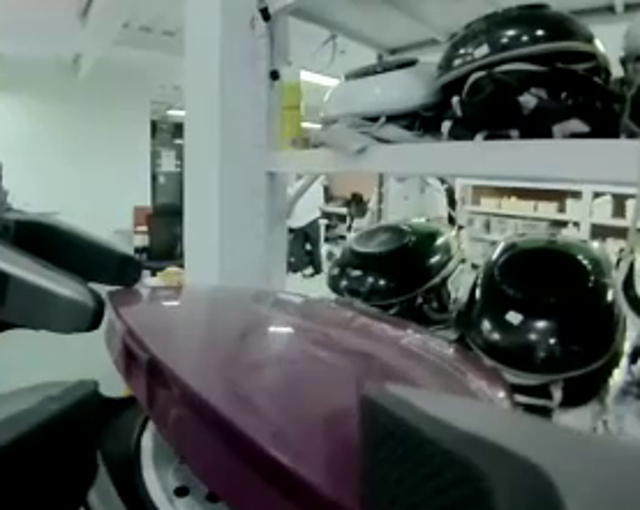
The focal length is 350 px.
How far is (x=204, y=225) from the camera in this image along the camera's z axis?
931mm

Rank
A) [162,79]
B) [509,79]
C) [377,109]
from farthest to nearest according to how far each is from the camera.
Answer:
[162,79], [377,109], [509,79]

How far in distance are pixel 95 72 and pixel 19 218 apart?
445.6 centimetres

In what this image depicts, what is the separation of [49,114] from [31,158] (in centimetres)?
57.1

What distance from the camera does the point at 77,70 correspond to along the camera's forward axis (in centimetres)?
306.7

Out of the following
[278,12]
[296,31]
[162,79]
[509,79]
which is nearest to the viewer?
[509,79]

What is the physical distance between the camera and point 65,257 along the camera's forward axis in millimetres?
204

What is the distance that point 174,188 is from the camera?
14.833 ft

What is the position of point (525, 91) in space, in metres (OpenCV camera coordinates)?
(0.303, -0.220, 0.454)

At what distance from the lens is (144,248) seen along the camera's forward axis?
12.800 ft

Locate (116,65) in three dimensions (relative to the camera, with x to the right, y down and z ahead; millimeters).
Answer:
(-2424, -2342, 3395)

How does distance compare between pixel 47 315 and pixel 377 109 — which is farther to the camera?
pixel 377 109

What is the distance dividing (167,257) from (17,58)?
3.016 meters

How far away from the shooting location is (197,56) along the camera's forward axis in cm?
85.4

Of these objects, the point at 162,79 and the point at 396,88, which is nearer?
the point at 396,88

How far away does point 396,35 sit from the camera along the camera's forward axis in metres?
1.032

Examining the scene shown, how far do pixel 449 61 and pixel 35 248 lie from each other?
67.6cm

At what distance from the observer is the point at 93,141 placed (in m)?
3.428

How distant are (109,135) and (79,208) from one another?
100.1cm

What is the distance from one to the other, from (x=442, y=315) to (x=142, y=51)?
3369 millimetres

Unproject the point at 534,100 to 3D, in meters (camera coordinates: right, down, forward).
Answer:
(0.310, -0.203, 0.447)

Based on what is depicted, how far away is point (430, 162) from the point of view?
0.584 m

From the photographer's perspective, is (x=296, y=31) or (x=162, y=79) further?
(x=162, y=79)
